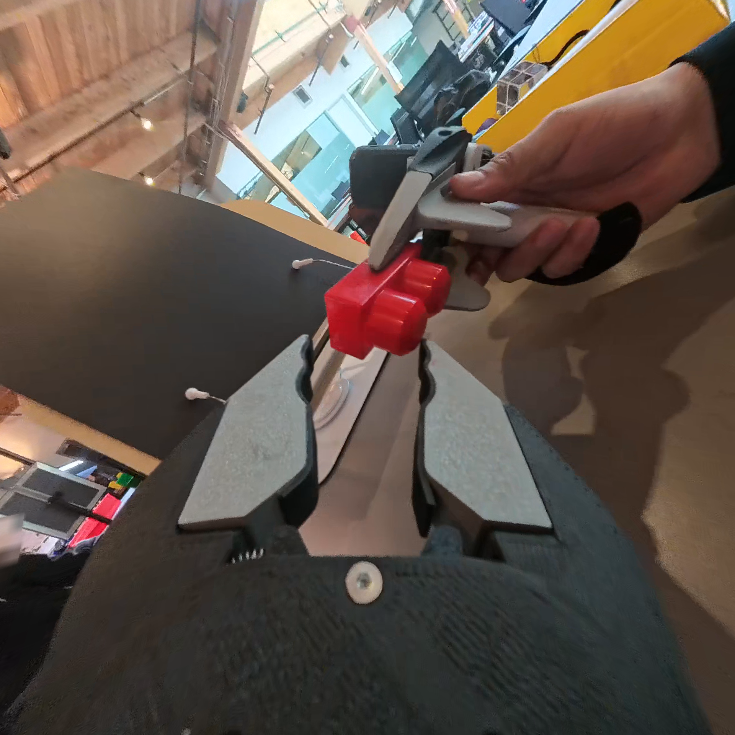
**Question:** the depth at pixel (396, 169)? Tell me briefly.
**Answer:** About 0.25 m from the camera.

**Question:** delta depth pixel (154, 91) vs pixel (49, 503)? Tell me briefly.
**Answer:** Around 2.34 m deeper.

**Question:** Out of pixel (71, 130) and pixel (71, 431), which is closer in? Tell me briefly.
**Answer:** Pixel (71, 431), I think.

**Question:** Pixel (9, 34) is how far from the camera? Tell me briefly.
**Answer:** 2.42 m or so.

